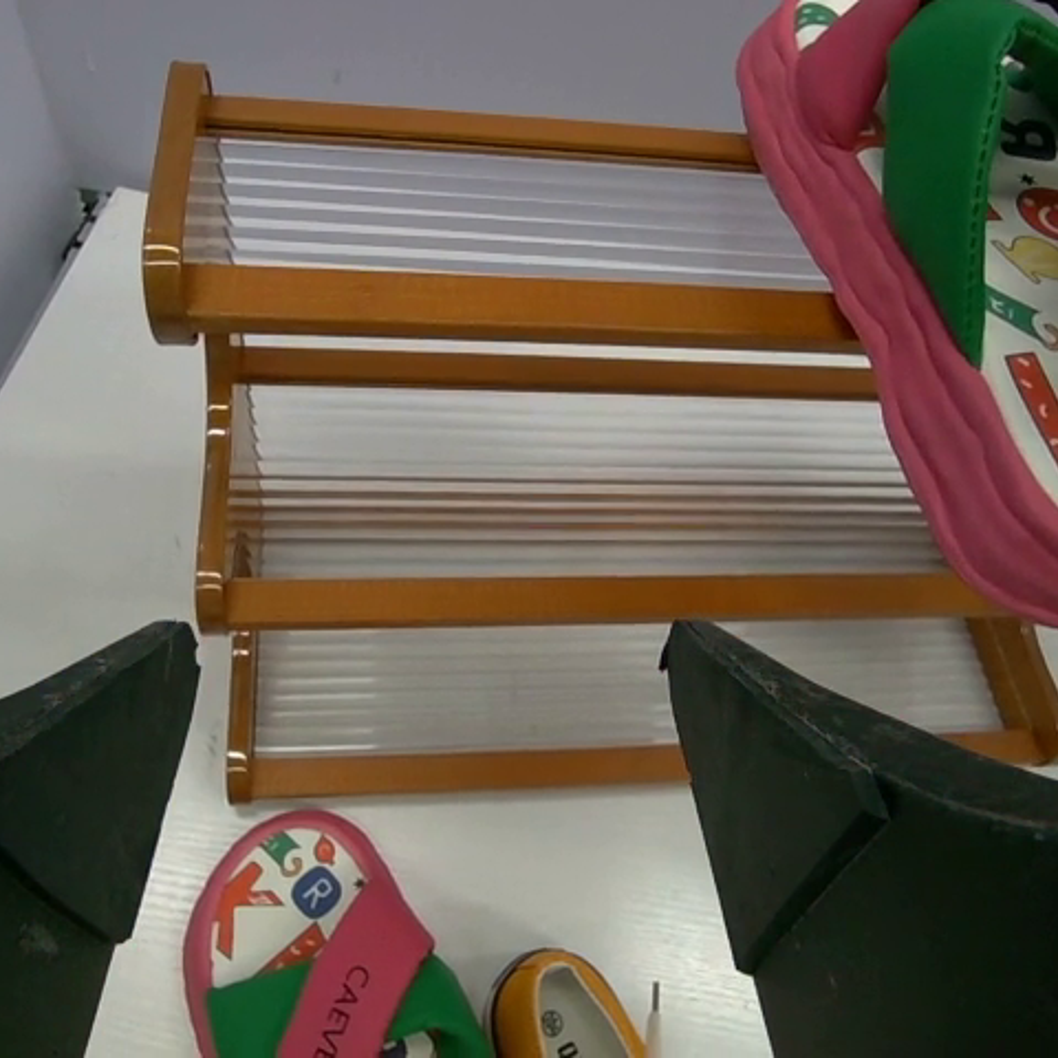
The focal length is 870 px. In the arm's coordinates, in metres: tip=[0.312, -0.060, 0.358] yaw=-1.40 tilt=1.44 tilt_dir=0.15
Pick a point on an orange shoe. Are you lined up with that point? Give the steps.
Orange shoe: at (554, 1008)
Where the gripper would land, going straight down: (365, 904)
Offset right in the picture ≈ 0.089 m
Offset up in the picture ≈ -0.041 m
Picture right, in the arm's axes = (cos(yaw), sin(yaw)) = (cos(-1.40), sin(-1.40)) = (0.170, -0.985)
Picture up, in the arm's axes = (-sin(yaw), cos(yaw)) = (0.985, 0.170)
Move = offset right × picture right + offset up × picture up = 0.089 × (0.170, -0.985) + (-0.041) × (0.985, 0.170) = (-0.025, -0.095) m
New position = tip + move = (0.312, -0.060) + (-0.025, -0.095) = (0.287, -0.155) m
Length of the move = √((-0.025)² + (-0.095)²) = 0.098 m
Lined up (within 0.02 m)? 0.098 ≥ 0.02, so no
